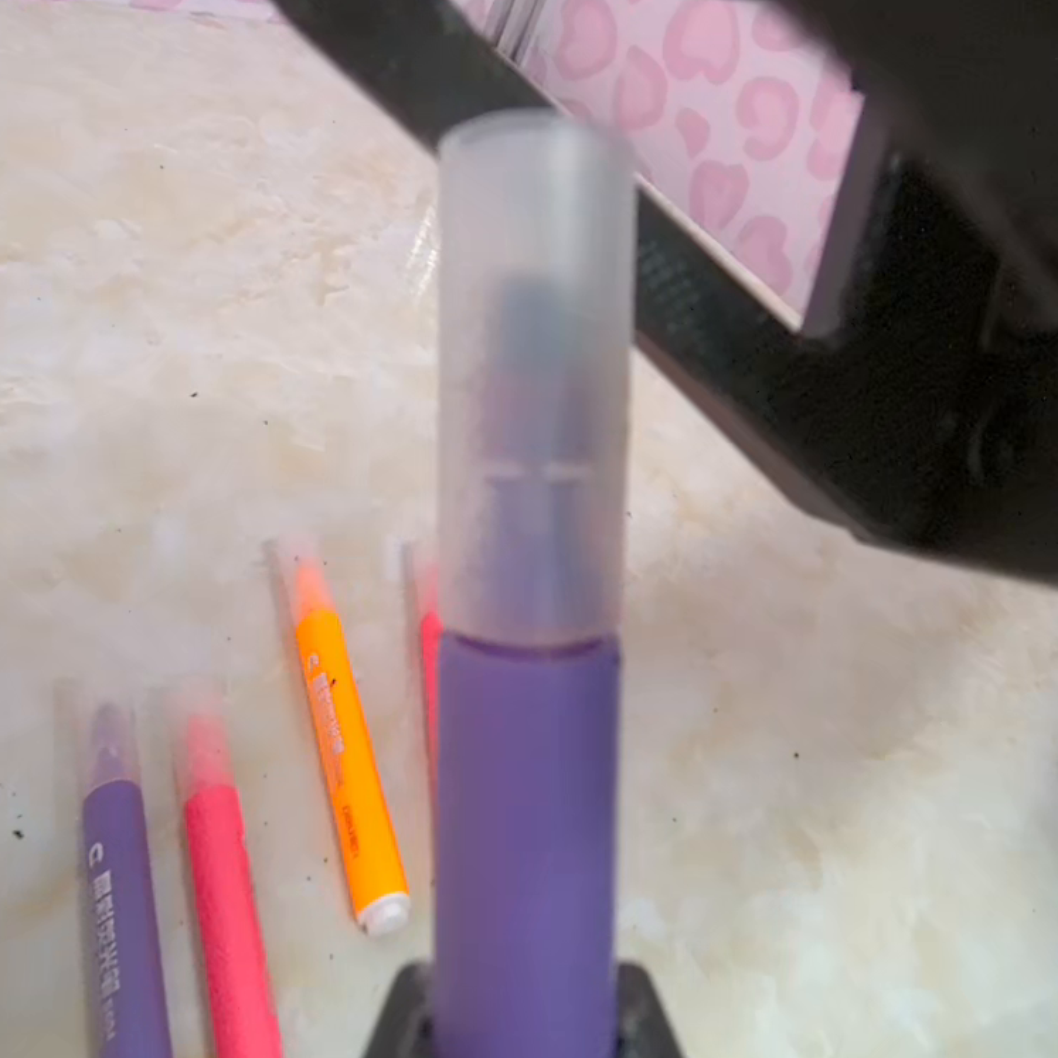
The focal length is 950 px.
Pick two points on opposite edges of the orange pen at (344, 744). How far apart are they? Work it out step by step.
Actual size ≈ 13.5 cm
Edge pixels: (297, 539), (388, 932)
Size in pixels = √((388 − 297)² + (932 − 539)²) = 403 px
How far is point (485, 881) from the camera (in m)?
0.07
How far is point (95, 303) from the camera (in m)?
0.40
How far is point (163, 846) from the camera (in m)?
0.26
